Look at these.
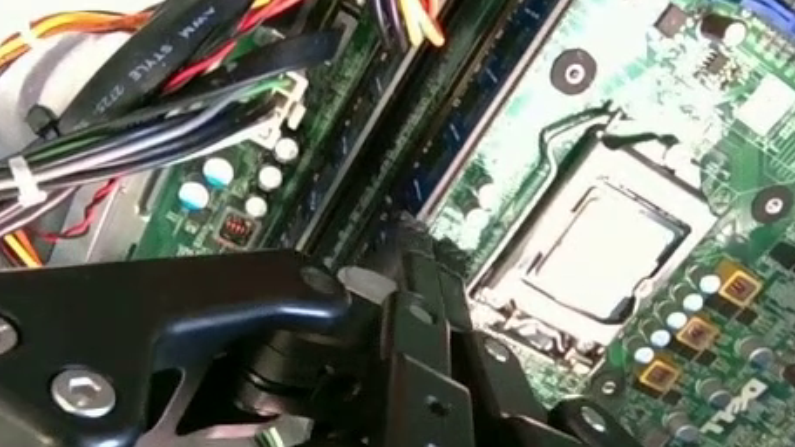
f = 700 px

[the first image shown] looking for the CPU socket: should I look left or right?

right

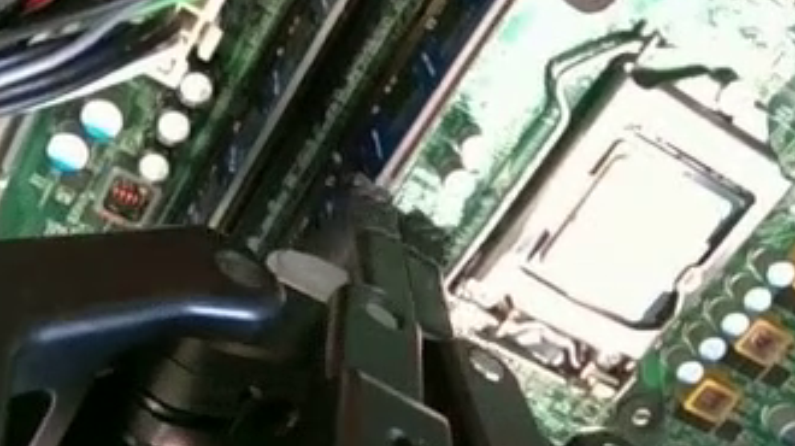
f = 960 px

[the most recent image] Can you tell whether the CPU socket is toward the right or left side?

right

